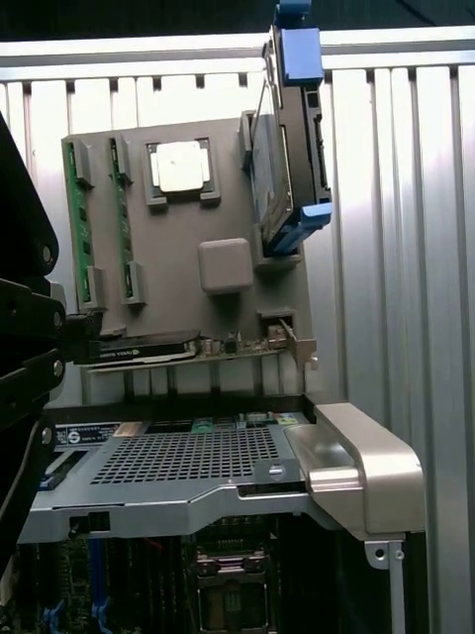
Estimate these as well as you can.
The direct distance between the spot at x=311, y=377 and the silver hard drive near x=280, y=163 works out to 207 millimeters.
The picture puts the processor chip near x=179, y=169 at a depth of 336 millimeters.
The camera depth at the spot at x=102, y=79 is 356 millimeters.
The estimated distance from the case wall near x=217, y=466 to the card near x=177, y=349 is 85 millimeters.
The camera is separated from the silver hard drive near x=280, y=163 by 220 millimeters.
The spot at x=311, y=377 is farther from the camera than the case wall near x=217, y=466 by 127 millimeters.
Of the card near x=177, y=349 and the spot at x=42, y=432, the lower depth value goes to the spot at x=42, y=432.
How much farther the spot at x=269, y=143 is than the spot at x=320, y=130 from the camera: 34 millimeters.
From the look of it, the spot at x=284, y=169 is 212 millimeters from the camera.
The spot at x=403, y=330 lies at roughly 367 millimeters from the camera.
